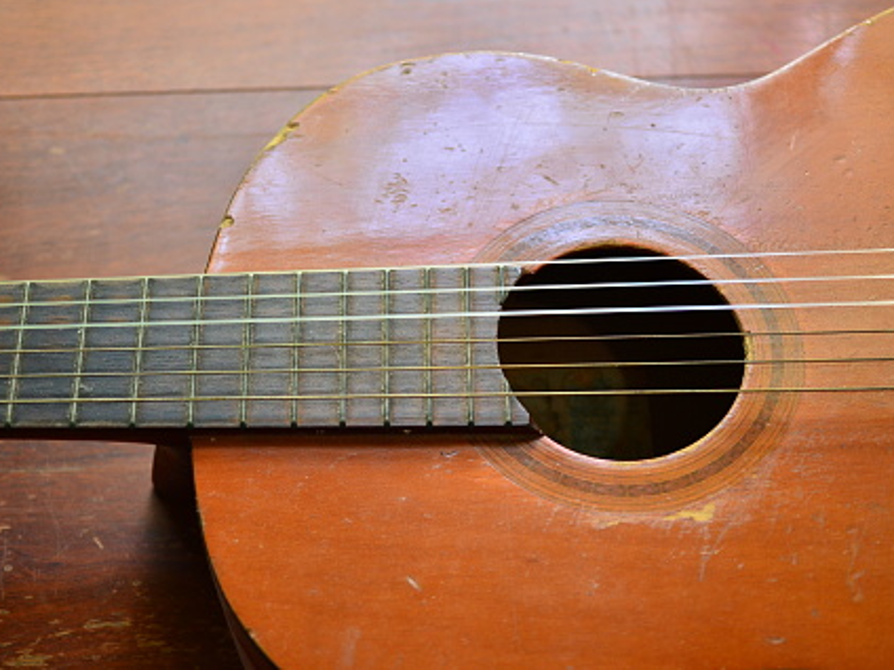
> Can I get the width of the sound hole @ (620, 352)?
Maybe 9.0 centimeters.
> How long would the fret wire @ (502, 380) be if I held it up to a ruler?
I'd put the fret wire @ (502, 380) at 5.0 centimeters.
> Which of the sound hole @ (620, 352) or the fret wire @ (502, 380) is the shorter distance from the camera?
Pretty sure it's the fret wire.
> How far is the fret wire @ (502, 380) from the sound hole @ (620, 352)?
I'd say 10.2 centimeters.
